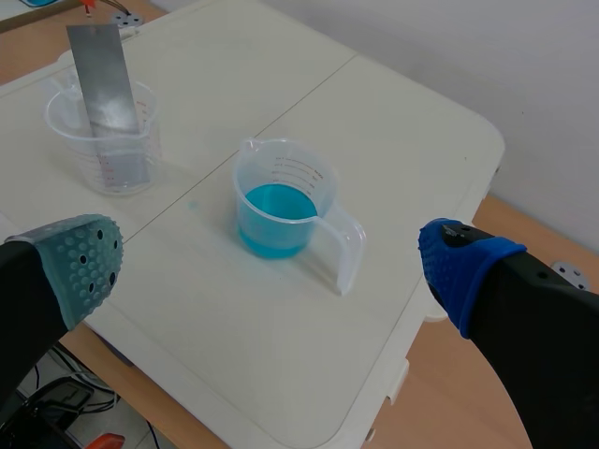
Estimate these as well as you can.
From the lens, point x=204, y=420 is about 27 cm away.
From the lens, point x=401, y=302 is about 36 cm away.
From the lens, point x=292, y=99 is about 50 cm away.
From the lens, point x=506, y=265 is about 8 cm away.
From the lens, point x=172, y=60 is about 51 cm away.
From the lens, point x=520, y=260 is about 8 cm away.
